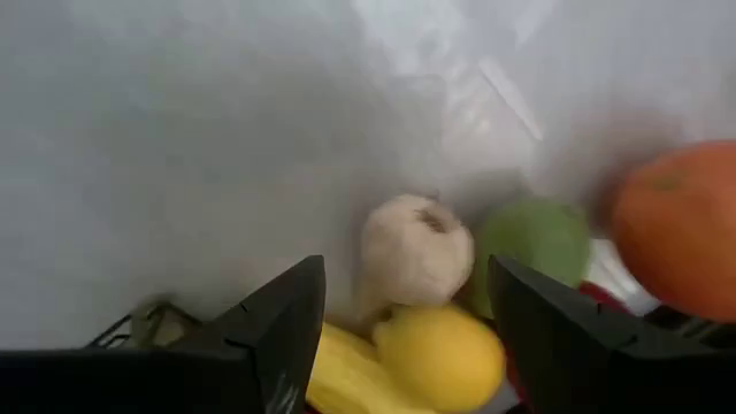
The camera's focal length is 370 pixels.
From the end effector fingertips to the orange ball located at <675, 228> it is 0.123 meters.
